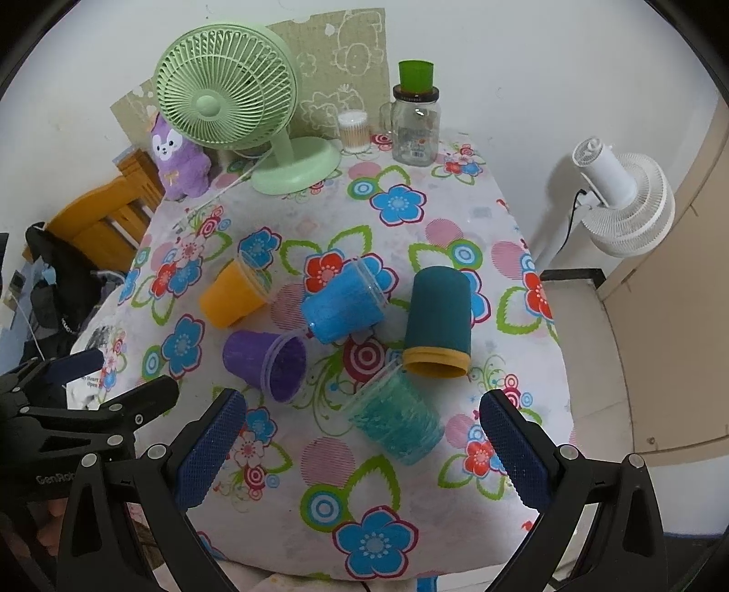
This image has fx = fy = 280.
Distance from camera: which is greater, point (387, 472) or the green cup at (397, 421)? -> point (387, 472)
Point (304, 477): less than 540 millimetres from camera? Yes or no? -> yes
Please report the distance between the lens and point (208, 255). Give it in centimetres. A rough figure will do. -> 41 centimetres
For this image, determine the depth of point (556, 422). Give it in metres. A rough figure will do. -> 0.24 metres
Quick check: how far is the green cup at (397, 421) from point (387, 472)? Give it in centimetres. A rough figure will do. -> 8 centimetres
